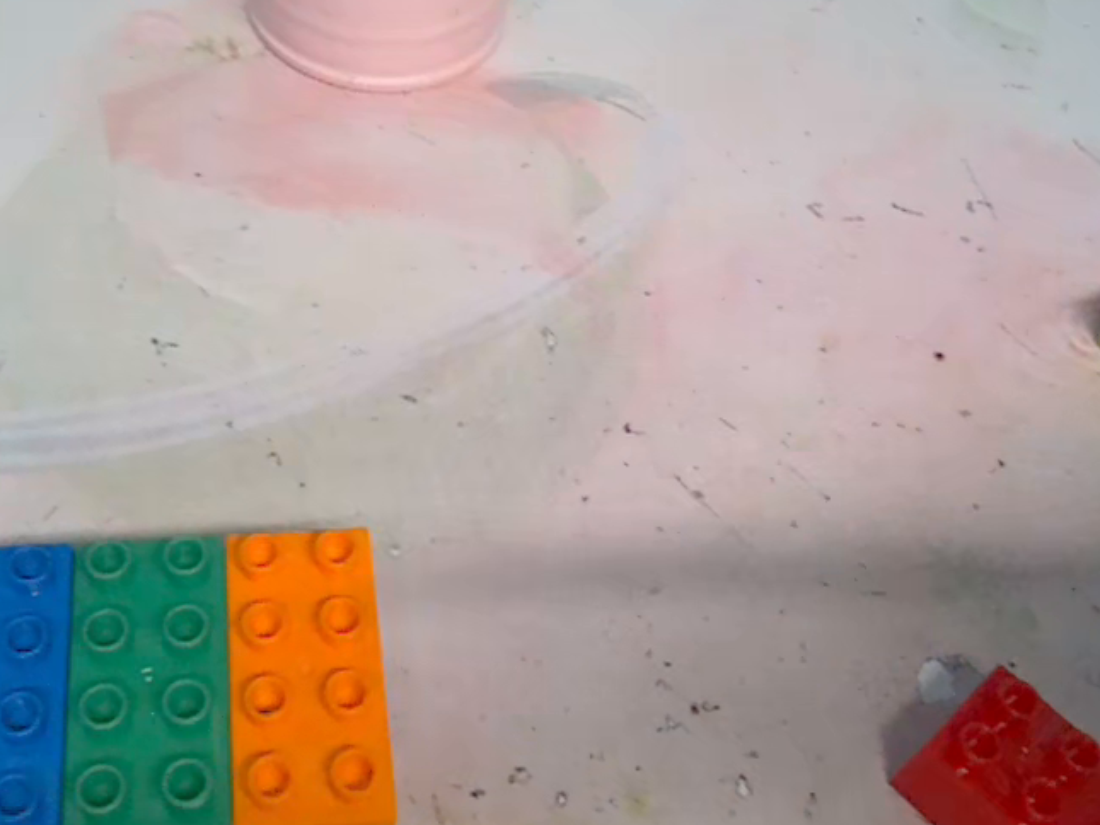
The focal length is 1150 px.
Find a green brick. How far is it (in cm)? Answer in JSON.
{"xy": [145, 773], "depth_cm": 22.2}
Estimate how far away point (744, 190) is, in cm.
37.1
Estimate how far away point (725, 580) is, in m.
0.296
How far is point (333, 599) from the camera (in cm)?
23.9
